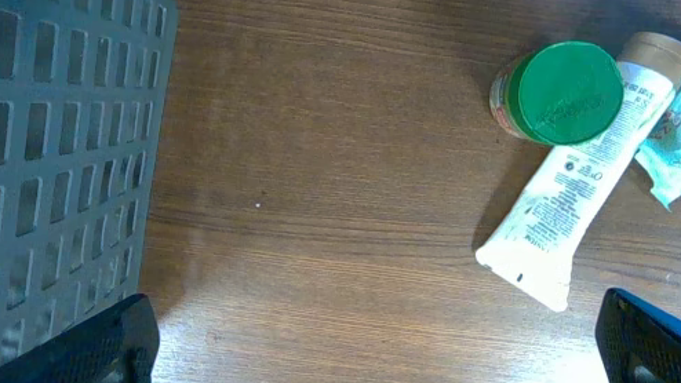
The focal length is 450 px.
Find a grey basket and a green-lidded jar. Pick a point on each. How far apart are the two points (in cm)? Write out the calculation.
Grey basket: at (58, 7), depth ≈ 20.3 cm
Green-lidded jar: at (558, 88), depth ≈ 27.6 cm
Gap in the image plane ≈ 25.9 cm
Depth gap = 27.6 − 20.3 = 7.3 cm
Total distance = √(gap in the image plane² + depth gap²) = √(25.9² + 7.3²) = 26.9 cm
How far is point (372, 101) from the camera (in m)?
0.363
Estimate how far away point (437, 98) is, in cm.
36.1
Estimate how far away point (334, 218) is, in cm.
37.3
